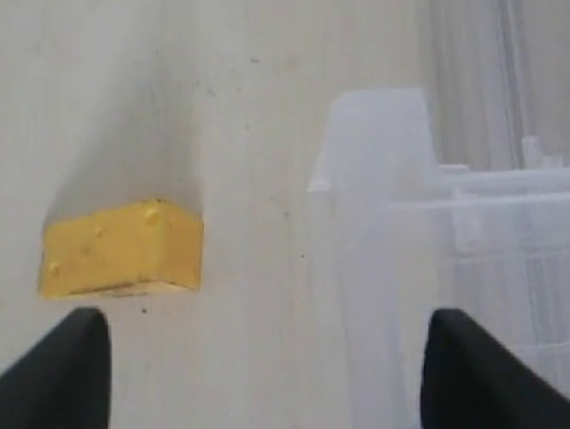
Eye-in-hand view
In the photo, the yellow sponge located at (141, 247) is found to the left of the gripper.
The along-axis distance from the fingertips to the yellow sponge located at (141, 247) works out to 0.167m.
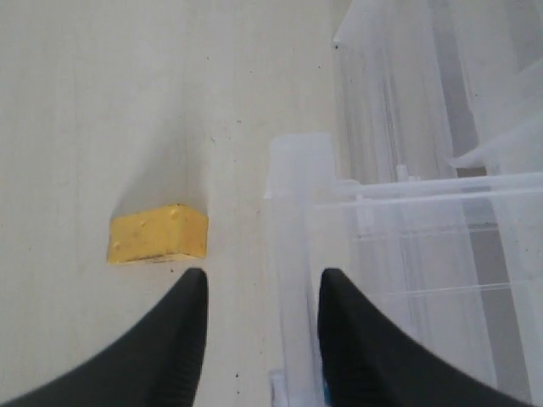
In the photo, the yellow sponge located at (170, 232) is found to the left of the gripper.
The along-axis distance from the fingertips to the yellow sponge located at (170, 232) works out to 0.152m.
